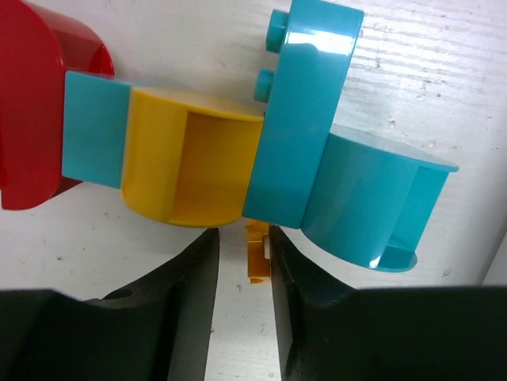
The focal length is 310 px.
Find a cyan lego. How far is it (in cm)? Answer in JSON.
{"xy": [96, 114], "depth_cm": 8.9}
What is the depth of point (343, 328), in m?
0.04
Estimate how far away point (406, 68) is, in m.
0.13
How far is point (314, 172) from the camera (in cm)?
9.2
